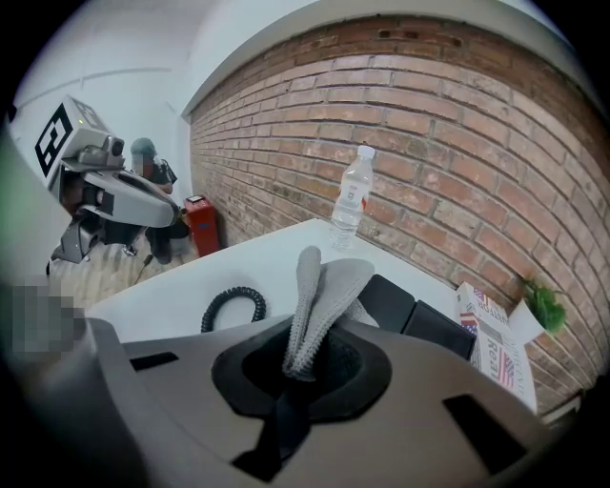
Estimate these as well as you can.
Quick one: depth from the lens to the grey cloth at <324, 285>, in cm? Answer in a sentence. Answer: The z-distance from the camera to the grey cloth at <324, 285> is 10.8 cm.
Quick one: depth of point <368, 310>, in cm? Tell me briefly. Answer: The z-distance from the camera to point <368, 310> is 10.8 cm.
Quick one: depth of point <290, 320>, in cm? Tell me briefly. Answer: The z-distance from the camera to point <290, 320> is 8.7 cm.
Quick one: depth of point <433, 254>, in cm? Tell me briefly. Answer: The z-distance from the camera to point <433, 254> is 29.6 cm.
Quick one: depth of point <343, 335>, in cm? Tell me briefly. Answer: The z-distance from the camera to point <343, 335> is 6.7 cm.
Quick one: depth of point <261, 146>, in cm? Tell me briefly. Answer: The z-distance from the camera to point <261, 146> is 56.6 cm.
